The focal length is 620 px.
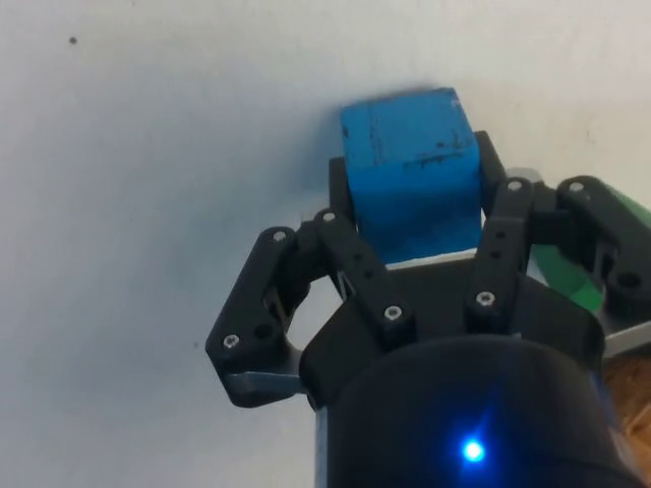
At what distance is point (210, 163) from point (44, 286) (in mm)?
121

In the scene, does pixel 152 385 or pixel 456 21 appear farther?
pixel 152 385

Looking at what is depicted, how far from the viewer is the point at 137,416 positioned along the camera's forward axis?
40.7 cm

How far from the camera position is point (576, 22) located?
10.26 inches

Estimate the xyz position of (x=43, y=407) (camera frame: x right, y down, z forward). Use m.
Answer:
(-0.180, 0.097, 0.396)

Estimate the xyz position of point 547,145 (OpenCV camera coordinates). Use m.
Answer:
(0.105, -0.052, 0.298)

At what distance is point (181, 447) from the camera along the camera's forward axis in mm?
432

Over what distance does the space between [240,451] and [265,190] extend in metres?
0.221

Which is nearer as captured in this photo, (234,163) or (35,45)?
(35,45)

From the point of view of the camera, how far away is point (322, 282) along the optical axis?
34.3cm

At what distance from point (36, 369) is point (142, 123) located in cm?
18.5

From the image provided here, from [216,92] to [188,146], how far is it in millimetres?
31

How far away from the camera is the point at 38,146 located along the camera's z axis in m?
0.282

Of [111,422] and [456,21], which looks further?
[111,422]

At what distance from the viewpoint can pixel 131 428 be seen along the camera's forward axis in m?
0.415

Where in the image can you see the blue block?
(412, 168)

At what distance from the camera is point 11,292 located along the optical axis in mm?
335

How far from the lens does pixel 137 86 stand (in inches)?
10.51
